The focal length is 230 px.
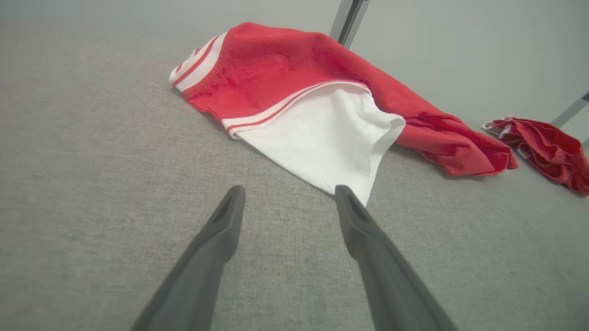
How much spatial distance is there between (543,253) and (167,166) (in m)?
0.350

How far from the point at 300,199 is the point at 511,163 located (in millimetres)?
264

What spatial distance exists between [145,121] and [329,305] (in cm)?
18.9

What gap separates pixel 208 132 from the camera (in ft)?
0.612

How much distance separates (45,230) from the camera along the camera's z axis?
110 mm

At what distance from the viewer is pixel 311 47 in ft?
0.702

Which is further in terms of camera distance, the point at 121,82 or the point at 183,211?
the point at 121,82

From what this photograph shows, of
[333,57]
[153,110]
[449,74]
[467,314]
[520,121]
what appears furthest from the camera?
[449,74]

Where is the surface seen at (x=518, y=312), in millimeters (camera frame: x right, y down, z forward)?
(174, 107, 163)

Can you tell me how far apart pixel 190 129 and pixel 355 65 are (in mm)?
168

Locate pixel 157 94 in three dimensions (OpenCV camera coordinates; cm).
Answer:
(-12.7, -7.4, 20.5)

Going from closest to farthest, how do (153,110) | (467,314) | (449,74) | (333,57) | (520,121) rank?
(467,314), (153,110), (333,57), (520,121), (449,74)

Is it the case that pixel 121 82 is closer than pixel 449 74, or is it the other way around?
pixel 121 82

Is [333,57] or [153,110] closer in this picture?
[153,110]

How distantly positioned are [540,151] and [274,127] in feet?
1.393

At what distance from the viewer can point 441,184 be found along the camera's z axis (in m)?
0.229

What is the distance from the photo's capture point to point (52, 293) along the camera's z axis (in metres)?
0.097

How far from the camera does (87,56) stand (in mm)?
225

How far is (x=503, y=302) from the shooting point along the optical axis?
0.164m

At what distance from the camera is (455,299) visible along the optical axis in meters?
0.154

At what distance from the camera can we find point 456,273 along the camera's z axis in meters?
0.167

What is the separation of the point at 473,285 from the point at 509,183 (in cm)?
19.6

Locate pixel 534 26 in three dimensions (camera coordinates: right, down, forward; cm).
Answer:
(69.8, -43.2, 60.3)
